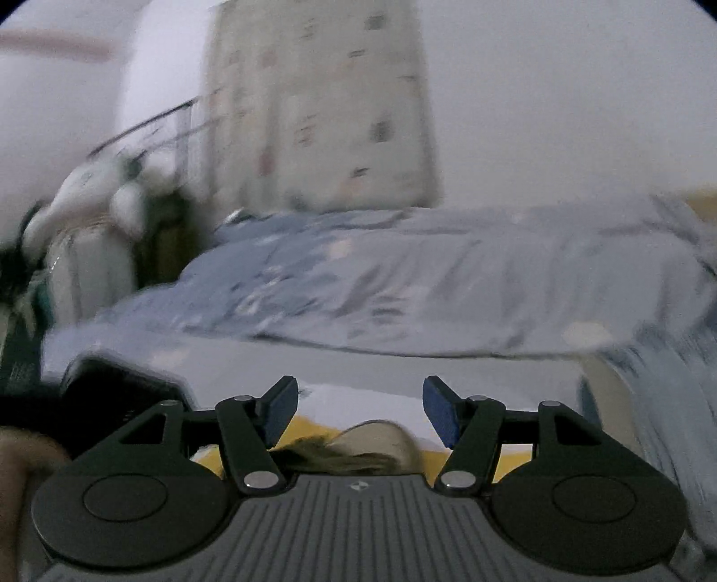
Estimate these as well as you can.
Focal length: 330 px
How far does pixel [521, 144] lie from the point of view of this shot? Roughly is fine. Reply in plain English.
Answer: Pixel [521, 144] sits 109 centimetres from the camera.
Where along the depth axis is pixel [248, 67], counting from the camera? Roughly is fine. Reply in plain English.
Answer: The camera sees pixel [248, 67] at a depth of 134 centimetres.
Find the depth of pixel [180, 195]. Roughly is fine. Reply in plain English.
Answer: From the viewpoint of this photo, pixel [180, 195] is 150 centimetres away.
